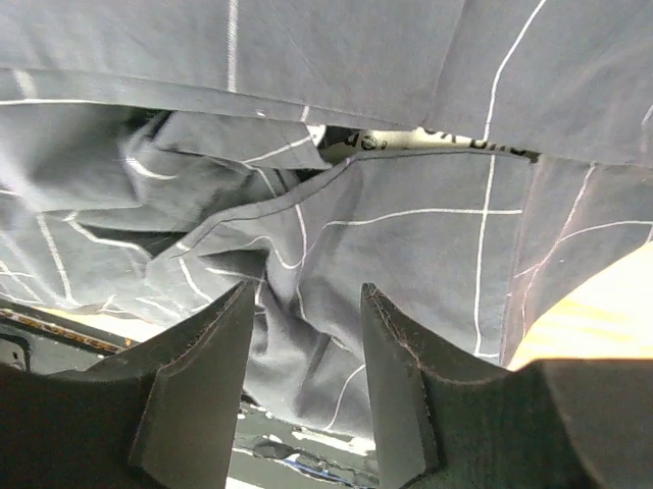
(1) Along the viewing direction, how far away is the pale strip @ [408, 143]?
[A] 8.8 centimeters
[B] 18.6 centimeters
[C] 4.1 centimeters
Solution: B
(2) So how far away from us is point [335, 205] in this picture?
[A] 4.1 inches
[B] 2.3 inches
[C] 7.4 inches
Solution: C
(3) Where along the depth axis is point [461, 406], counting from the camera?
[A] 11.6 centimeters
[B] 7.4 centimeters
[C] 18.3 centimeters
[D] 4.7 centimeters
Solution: D
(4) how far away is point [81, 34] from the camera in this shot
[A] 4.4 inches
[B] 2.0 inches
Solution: A
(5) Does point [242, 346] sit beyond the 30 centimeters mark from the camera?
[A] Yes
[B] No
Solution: B
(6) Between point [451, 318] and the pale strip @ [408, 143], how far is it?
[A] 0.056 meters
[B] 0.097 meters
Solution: B
